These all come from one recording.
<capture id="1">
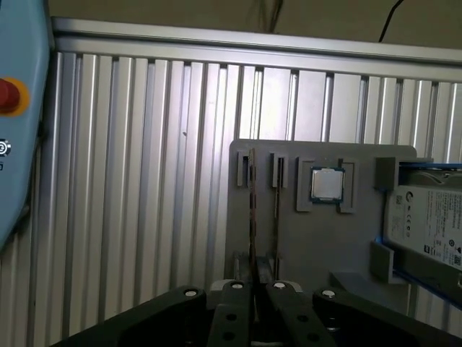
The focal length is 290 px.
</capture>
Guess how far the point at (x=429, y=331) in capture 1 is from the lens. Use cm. Maybe 7.9 cm.
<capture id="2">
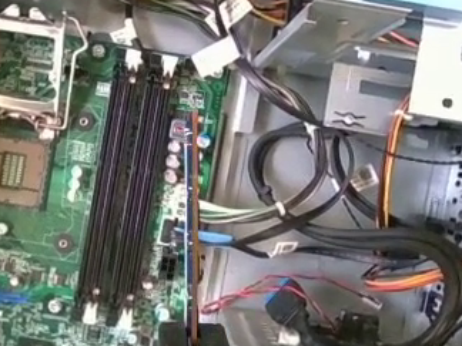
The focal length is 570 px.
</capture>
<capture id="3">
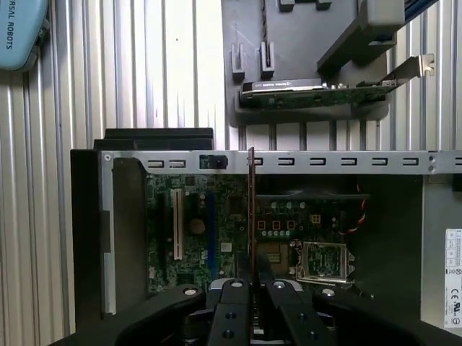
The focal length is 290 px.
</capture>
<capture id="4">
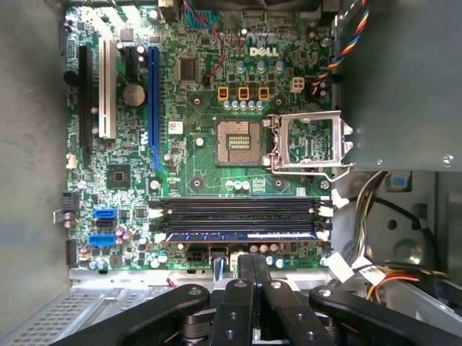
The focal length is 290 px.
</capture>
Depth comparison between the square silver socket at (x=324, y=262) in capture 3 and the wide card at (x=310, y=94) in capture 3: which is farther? The square silver socket is further.
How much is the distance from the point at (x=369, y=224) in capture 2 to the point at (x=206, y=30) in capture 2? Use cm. My estimate is 15.5 cm.
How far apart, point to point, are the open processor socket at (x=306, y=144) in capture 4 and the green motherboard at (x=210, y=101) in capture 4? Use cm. My estimate is 9.8 cm.
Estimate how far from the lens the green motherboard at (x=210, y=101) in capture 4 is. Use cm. I'd estimate 26.4 cm.
